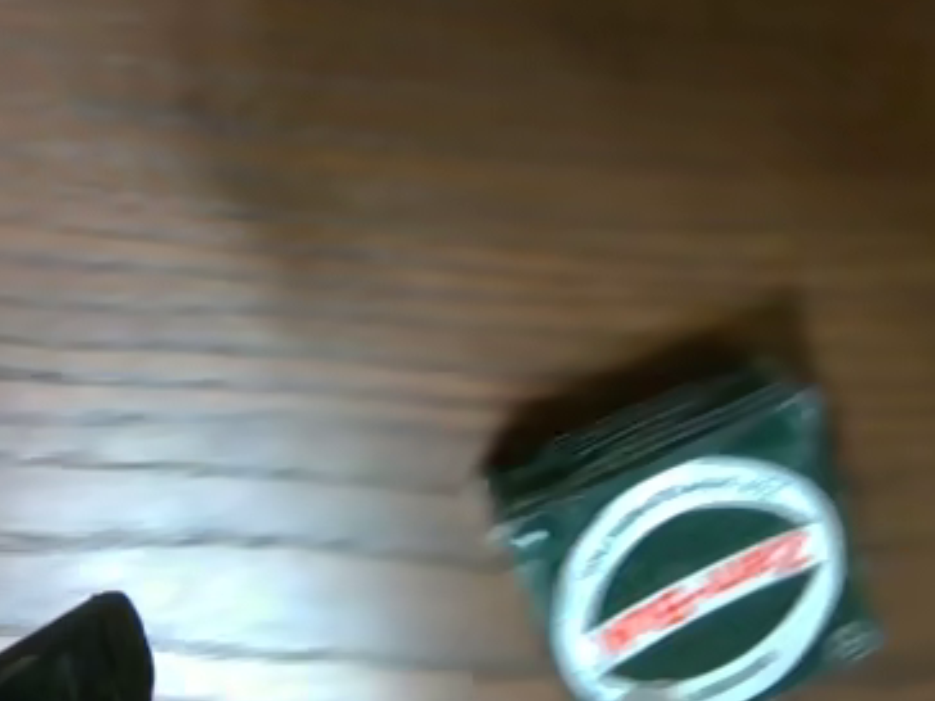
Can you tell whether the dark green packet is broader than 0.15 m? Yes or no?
No
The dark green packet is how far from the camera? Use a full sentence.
The camera is separated from the dark green packet by 0.154 m.
